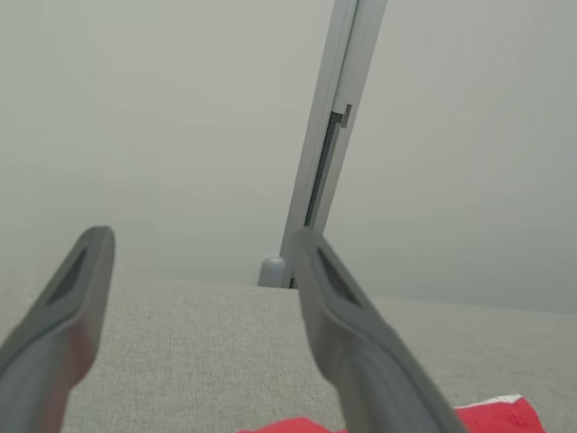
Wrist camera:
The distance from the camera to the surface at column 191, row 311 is 0.411 meters.
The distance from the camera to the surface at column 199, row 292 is 0.444 meters.
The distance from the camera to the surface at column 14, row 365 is 0.065 meters.
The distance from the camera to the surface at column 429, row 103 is 0.722 meters.
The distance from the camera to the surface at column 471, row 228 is 0.827 meters.
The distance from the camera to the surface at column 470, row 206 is 0.807 meters.
